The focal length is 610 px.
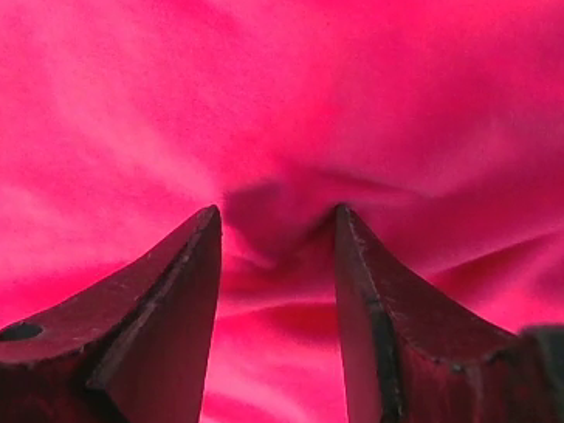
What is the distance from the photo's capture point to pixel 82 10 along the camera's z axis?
5.20 inches

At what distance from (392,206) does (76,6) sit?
85 mm

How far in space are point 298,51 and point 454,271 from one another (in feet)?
0.213

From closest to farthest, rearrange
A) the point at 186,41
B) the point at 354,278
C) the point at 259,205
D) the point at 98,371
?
the point at 98,371 < the point at 354,278 < the point at 186,41 < the point at 259,205

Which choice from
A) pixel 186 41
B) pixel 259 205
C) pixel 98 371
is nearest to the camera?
pixel 98 371

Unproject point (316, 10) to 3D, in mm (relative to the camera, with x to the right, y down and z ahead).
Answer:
(7, -41, 120)

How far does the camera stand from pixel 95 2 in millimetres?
130

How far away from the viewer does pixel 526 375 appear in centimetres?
3.5

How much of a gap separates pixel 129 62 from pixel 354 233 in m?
0.063

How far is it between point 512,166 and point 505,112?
0.012 metres

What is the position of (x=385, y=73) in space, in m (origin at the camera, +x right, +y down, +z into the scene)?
(0.022, -0.029, 0.125)

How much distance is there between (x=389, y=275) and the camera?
102 millimetres

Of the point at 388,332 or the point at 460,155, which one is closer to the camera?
the point at 388,332

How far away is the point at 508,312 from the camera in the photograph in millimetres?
150

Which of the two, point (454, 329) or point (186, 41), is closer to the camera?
point (454, 329)

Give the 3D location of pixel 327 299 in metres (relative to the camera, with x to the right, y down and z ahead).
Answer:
(0.012, 0.022, 0.160)

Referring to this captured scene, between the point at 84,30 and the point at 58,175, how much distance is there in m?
0.042

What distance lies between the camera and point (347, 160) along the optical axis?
13.8 cm

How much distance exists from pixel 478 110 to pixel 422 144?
0.014m

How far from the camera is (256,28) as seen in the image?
0.409 ft

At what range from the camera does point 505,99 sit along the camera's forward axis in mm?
123

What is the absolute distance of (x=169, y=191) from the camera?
0.154 meters

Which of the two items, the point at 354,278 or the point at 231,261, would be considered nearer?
the point at 354,278
